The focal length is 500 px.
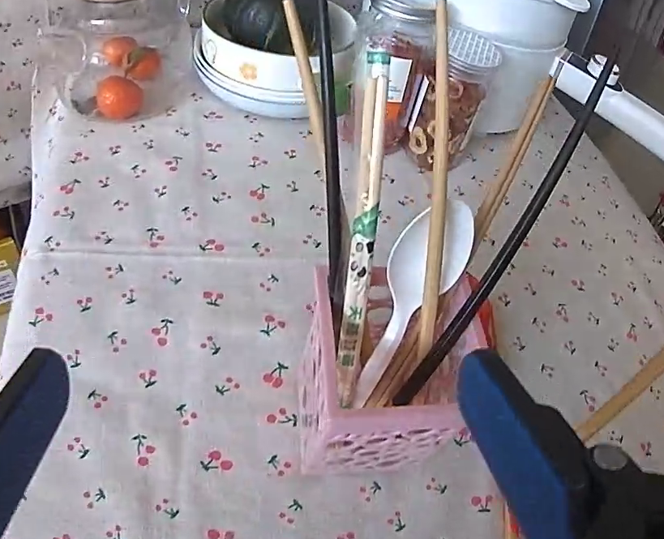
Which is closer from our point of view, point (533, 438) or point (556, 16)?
point (533, 438)

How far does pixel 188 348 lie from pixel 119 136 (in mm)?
211

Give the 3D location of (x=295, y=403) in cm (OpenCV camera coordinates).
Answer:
(-2.0, 8.0, 29.0)

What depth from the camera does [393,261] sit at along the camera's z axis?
222 millimetres

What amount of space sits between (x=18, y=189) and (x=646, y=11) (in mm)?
1170

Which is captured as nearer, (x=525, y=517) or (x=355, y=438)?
(x=525, y=517)

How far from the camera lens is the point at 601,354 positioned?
35.3 centimetres

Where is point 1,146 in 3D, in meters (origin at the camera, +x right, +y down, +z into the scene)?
(-0.393, -0.142, 0.489)

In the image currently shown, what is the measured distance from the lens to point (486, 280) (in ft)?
0.71

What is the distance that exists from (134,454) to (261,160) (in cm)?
25.7

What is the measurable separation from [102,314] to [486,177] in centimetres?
35.5

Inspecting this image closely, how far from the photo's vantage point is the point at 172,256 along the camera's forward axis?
33.2 cm

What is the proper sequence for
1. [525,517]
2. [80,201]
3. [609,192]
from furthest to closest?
[609,192], [80,201], [525,517]

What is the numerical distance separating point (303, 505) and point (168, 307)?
0.491 feet

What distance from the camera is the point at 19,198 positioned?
1.752 ft

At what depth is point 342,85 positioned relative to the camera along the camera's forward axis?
39.0 centimetres

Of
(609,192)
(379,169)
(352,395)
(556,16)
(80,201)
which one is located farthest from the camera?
(609,192)

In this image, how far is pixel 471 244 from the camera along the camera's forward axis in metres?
0.22

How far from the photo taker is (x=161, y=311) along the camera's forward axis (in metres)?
0.30

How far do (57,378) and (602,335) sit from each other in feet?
1.28

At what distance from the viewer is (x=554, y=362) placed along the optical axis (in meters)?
0.34

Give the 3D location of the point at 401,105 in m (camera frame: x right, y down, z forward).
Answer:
(0.061, -0.136, 0.403)

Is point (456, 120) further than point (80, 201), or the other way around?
point (456, 120)
